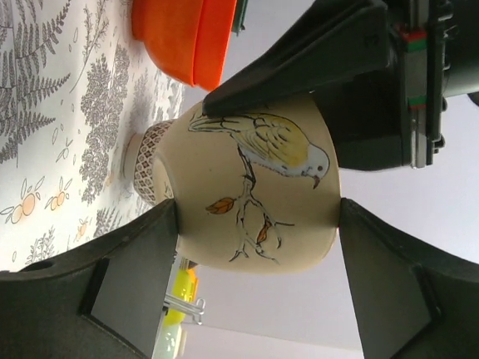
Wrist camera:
How broad is the beige bowl? Roughly is fine.
Answer: 0.09 m
